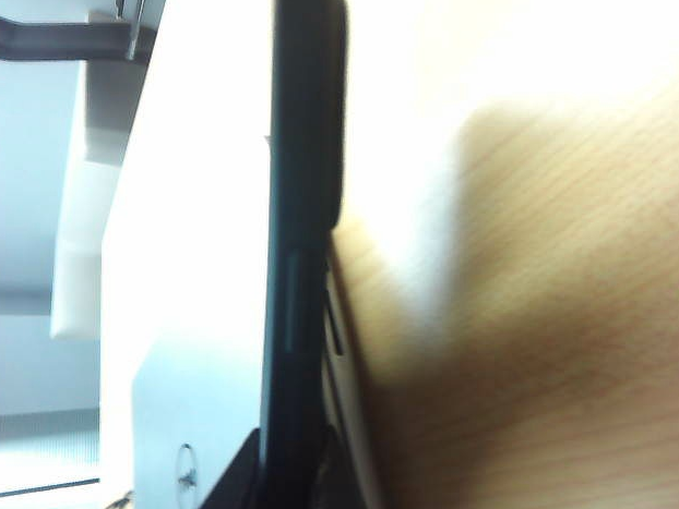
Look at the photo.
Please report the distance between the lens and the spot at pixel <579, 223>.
~100 mm.
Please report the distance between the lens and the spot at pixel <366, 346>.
~157 mm.
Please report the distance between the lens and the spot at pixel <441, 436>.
~129 mm.
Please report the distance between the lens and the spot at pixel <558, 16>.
~105 mm.
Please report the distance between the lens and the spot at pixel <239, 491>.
~79 mm.
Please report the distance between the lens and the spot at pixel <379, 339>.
~152 mm.
